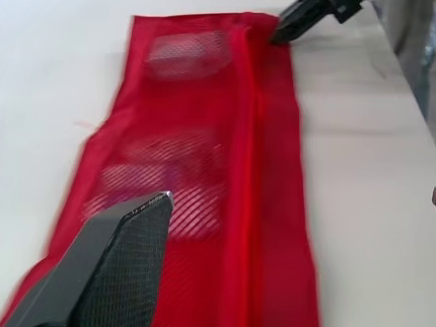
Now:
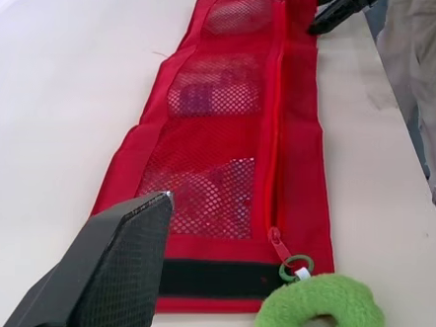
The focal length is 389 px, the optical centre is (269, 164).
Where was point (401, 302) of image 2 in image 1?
[418, 269]
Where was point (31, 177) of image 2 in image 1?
[30, 159]
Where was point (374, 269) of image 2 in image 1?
[388, 237]
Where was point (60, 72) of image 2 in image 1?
[54, 54]
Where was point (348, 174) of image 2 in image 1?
[356, 144]
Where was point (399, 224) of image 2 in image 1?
[410, 192]
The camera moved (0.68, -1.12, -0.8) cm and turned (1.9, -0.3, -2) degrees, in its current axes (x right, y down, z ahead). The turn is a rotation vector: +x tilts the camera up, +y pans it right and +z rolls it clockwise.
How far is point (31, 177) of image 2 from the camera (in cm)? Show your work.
Same point in image 1: (30, 159)
Lens distortion: small
Without the rotation = (30, 159) rotated by (-1.9, 0.3, 2) degrees = (33, 164)
Parallax in y = 164 - 177 = -13 px
Pixels from centre = 164 - 164 = 0 px
Depth = (focal length · move down - pixels from centre · move ahead) / parallax = (389 · (-1.12) - 0 · (-0.8)) / (-13) = (-435.68 - 0) / (-13) = -435.68 / (-13) = 33.5 cm
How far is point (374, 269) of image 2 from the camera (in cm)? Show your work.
Same point in image 1: (388, 237)
Lens distortion: small
Without the rotation = (388, 237) rotated by (-1.9, 0.3, 2) degrees = (388, 255)
Parallax in x = 388 - 374 = 14 px
Pixels from centre = 388 - 269 = 119 px
Depth = (focal length · move right - pixels from centre · move ahead) / parallax = (389 · 0.68 - 119 · (-0.8)) / 14 = (264.52 - (-95.2)) / 14 = 359.72 / 14 = 25.7 cm
